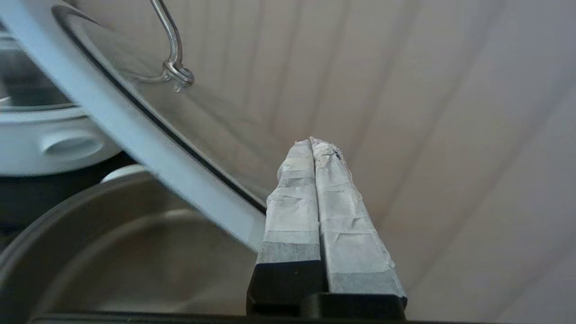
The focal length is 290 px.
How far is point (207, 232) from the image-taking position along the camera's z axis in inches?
17.30

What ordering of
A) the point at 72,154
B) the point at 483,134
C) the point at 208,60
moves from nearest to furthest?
the point at 483,134 < the point at 72,154 < the point at 208,60

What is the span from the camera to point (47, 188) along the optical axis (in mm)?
476

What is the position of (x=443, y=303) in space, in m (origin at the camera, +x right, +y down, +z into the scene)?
(0.180, 0.162, 0.333)

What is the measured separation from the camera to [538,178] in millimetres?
243

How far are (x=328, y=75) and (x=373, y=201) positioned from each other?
0.560ft

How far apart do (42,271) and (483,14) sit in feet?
1.584

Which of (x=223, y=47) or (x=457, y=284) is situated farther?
(x=223, y=47)

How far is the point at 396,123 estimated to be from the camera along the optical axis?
1.058 feet

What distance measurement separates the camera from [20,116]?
1.385 ft

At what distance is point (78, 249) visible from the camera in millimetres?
340

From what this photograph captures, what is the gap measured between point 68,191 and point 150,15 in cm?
45.2

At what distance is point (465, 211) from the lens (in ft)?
0.953

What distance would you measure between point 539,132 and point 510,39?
80 mm

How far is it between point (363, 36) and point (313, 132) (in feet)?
0.464

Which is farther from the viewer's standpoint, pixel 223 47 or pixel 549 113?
pixel 223 47

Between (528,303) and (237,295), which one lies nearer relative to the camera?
(528,303)

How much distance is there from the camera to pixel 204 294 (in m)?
0.368

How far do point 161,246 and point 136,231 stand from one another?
0.134 feet

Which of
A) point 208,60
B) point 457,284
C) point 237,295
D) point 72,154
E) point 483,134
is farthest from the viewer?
point 208,60

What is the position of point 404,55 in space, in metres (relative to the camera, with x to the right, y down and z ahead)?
(0.120, -0.112, 0.299)

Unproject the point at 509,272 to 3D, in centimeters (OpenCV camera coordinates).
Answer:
(21.2, 10.4, 27.5)

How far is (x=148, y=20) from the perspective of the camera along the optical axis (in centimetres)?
69.3
